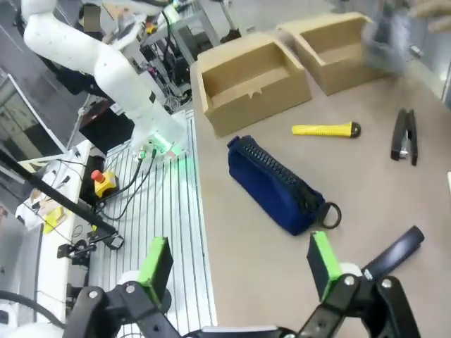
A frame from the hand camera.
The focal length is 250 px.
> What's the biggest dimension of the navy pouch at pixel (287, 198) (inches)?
In the real world, the longest dimension of the navy pouch at pixel (287, 198) is about 8.6 in.
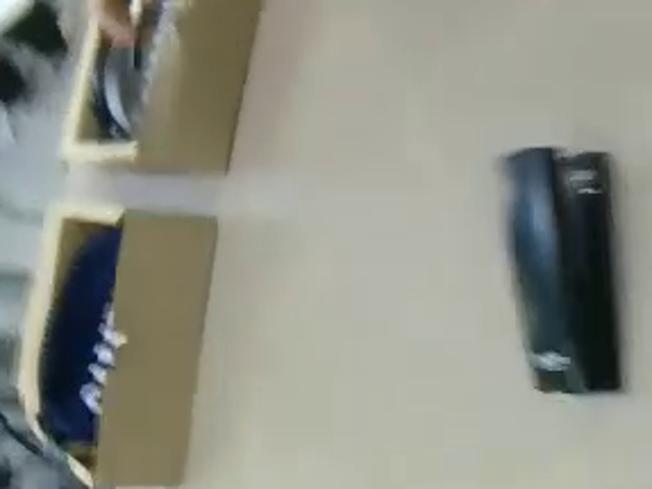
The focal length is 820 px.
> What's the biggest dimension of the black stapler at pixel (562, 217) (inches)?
In the real world, the longest dimension of the black stapler at pixel (562, 217) is about 4.4 in.
